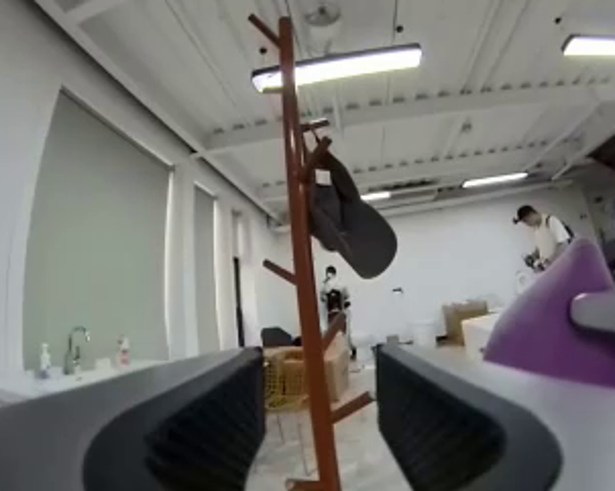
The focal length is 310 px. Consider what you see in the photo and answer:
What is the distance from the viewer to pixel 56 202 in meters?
1.48

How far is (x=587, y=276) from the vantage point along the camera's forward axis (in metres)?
0.18

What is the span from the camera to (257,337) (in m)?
4.05

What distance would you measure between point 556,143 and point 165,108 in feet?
16.24

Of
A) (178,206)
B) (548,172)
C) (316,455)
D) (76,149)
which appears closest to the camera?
(316,455)

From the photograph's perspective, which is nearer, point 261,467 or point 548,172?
point 261,467

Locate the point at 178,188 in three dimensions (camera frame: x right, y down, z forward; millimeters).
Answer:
(-1265, -533, 2837)

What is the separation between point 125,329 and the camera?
2014mm

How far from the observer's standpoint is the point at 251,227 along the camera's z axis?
4.33 metres

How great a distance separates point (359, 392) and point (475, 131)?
3.32 meters

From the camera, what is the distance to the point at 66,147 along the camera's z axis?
5.110ft

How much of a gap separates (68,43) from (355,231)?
218.6 centimetres

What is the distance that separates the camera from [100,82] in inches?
68.81

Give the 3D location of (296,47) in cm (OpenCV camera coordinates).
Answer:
(-9.3, -140.0, 190.2)

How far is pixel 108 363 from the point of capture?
1.67 metres

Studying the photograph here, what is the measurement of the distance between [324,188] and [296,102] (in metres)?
0.17

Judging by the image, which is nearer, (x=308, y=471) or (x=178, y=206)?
(x=308, y=471)

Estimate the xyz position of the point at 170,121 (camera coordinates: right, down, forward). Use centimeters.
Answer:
(-116.8, -101.4, 232.1)

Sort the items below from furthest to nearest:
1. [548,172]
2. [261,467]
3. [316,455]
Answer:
[548,172], [261,467], [316,455]

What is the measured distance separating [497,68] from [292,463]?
352.3cm

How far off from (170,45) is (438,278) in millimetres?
4430

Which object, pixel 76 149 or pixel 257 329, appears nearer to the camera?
pixel 76 149

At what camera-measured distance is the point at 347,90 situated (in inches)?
96.18
